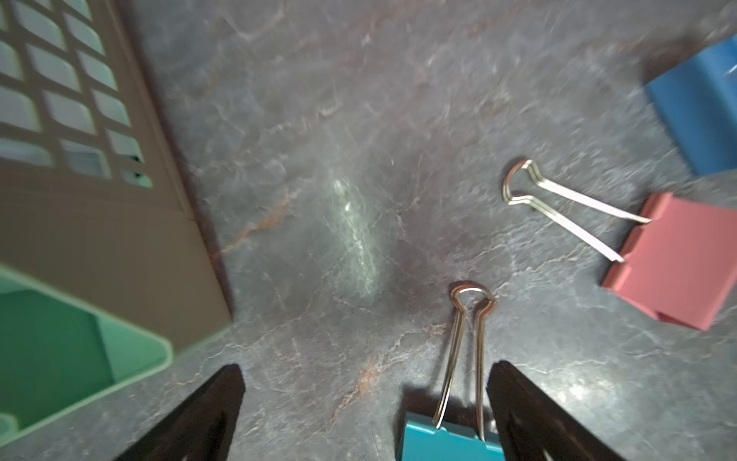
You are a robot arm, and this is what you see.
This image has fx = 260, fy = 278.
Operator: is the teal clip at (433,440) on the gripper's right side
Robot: Yes.
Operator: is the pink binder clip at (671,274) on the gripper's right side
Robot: Yes.
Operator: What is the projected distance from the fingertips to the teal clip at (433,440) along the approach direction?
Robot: 6mm.
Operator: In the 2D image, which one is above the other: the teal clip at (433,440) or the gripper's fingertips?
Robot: The gripper's fingertips.
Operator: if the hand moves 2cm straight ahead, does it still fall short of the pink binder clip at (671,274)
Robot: Yes.
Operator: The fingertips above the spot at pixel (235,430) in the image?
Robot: Yes.
